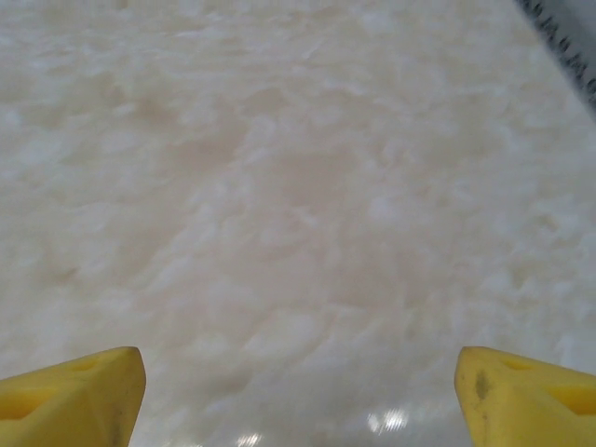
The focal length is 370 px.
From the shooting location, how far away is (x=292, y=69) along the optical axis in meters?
0.299

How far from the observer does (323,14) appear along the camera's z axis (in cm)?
33.4

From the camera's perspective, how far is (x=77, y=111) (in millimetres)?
270

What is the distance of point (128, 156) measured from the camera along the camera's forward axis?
25.3 centimetres

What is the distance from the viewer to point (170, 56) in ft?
0.986

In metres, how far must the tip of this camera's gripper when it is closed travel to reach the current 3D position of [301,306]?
0.117

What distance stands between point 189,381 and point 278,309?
0.059 meters

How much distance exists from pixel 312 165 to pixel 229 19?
17.5 cm

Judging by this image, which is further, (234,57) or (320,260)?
(234,57)

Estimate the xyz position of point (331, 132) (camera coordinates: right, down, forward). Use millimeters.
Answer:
(24, -70, 270)

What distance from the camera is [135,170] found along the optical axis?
0.247 meters

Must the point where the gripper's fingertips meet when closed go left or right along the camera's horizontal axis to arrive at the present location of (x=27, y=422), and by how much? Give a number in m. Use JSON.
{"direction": "left", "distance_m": 0.045}

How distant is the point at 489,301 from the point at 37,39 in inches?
15.64

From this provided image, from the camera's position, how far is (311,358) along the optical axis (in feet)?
0.645

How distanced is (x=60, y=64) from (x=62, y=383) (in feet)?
1.016

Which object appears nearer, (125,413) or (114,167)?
(125,413)

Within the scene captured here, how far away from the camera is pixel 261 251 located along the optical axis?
0.224 meters

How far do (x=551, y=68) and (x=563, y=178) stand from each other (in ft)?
0.390

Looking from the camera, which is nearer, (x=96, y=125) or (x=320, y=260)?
(x=320, y=260)

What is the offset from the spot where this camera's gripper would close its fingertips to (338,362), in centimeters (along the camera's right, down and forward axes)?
(2.1, 3.7, 10.3)

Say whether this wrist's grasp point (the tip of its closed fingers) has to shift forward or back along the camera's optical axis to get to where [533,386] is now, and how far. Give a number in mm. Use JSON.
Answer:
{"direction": "back", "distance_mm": 24}

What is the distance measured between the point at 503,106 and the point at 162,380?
1.015 ft

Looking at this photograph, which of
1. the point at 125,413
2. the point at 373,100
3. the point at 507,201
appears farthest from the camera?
the point at 373,100

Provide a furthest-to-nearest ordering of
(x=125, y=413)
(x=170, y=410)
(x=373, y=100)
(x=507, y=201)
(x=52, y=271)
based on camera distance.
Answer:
(x=373, y=100) > (x=507, y=201) > (x=52, y=271) > (x=170, y=410) > (x=125, y=413)

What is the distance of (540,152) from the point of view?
0.883 feet

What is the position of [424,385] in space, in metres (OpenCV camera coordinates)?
(0.067, 0.083, 0.193)

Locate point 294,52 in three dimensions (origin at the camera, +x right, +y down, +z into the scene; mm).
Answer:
(-3, -148, 309)
